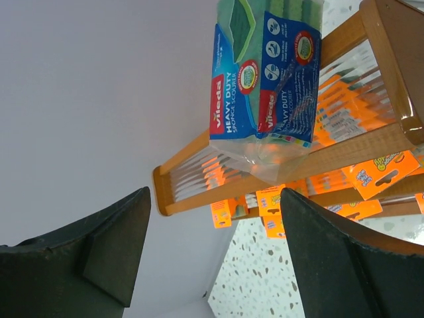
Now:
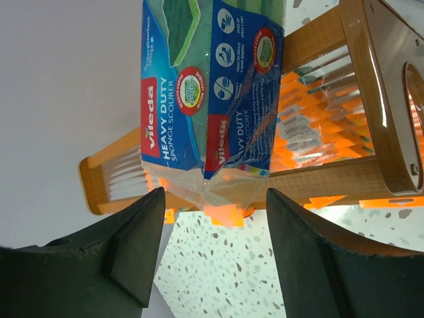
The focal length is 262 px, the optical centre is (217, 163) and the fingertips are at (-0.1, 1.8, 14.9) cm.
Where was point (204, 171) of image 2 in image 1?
[257, 133]
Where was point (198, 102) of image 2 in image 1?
[253, 83]
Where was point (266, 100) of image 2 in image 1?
[307, 85]
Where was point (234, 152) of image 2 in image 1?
[280, 120]
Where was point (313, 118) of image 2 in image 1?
[354, 109]
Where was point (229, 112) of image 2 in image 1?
[276, 90]
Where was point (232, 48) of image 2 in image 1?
[278, 44]
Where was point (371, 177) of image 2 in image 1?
[396, 138]
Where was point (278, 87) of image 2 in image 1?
[317, 76]
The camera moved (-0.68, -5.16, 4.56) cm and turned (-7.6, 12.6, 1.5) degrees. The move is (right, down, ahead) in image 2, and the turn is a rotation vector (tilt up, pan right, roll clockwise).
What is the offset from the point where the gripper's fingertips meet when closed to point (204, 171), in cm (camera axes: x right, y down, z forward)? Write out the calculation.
Match in image 1: (257, 133)
Lens distortion: small
Corrected for the turn = (257, 133) rotated by (7.6, -12.6, -1.5) degrees = (198, 97)
Shift in y = 97 - 171 = -74 px
Pixels from centre = 97 - 163 = -66 px
Depth = (focal length * move down - pixels from centre * move ahead) / shift = (262 * (-5.16) - (-66) * 4.56) / (-74) = (-1351.92 - (-300.96)) / (-74) = -1050.96 / (-74) = 14.2 cm
Right of the camera = (x - centre x) * depth / focal length = (204 - 217) * 14.2 / 262 = -0.7 cm
Down from the camera = (y - centre y) * depth / focal length = (171 - 163) * 14.2 / 262 = 0.4 cm
From the fingertips = (right, down, depth) - fingertips = (-0.7, 0.4, 14.2) - (-0.1, 1.8, 14.9) = (-0.6, -1.4, -0.7) cm
Between the fingers? maybe
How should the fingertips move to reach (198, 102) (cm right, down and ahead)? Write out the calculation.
Match in image 1: (253, 83)
Lens distortion: small
Corrected for the turn = (253, 83) rotated by (7.6, -12.6, -1.5) degrees = (193, 43)
Shift in y = 43 - 102 = -59 px
Pixels from centre = 43 - 163 = -120 px
Depth = (focal length * move down - pixels from centre * move ahead) / shift = (262 * (-5.16) - (-120) * 4.56) / (-59) = (-1351.92 - (-547.2)) / (-59) = -804.72 / (-59) = 13.6 cm
Right of the camera = (x - centre x) * depth / focal length = (198 - 217) * 13.6 / 262 = -1.0 cm
Down from the camera = (y - centre y) * depth / focal length = (102 - 163) * 13.6 / 262 = -3.2 cm
From the fingertips = (right, down, depth) - fingertips = (-1.0, -3.2, 13.6) - (-0.1, 1.8, 14.9) = (-0.9, -5.0, -1.3) cm
Between the fingers? no
